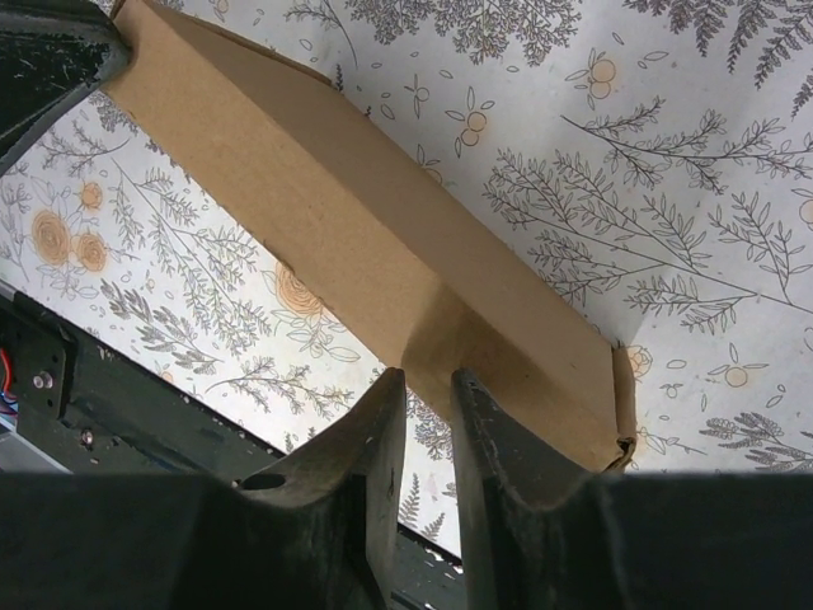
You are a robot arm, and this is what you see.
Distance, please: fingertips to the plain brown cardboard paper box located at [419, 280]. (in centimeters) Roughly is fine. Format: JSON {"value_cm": 3}
